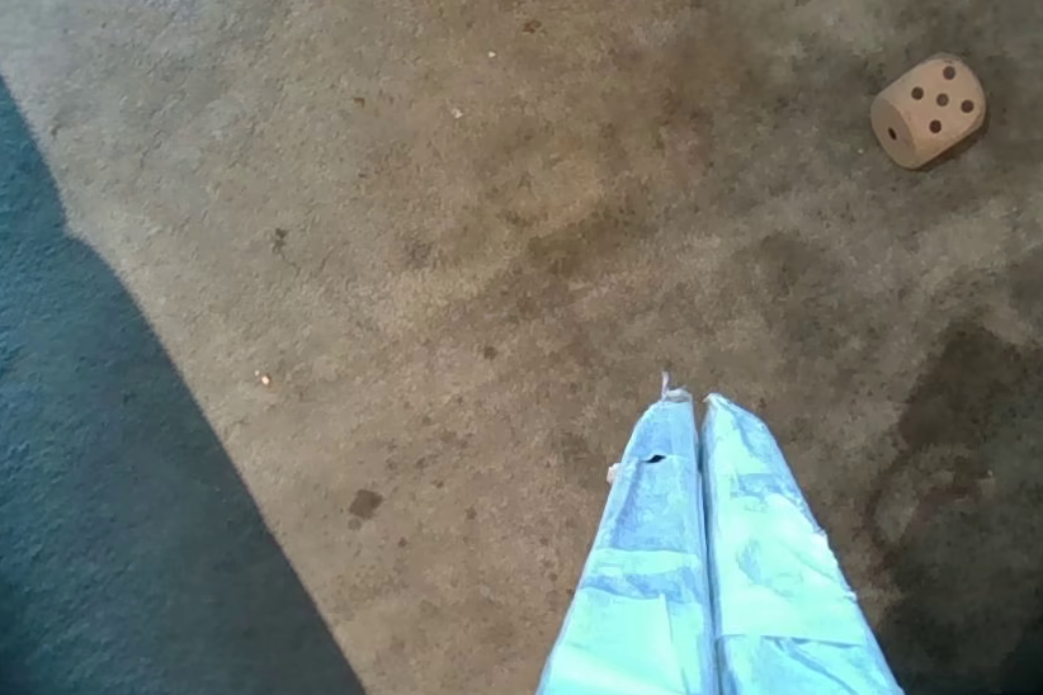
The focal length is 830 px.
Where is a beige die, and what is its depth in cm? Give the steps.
Pixel: (929, 108)
Edge pixels: (904, 73), (952, 146)
Apparent span = √((952 − 904)² + (146 − 73)²) = 87 px
True span ≈ 5.2 cm
Depth = focal length × true span / apparent span = 830 × 5.2 / 87 = 49.6 cm
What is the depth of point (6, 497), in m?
0.591
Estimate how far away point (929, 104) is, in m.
0.482
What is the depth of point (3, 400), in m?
0.581
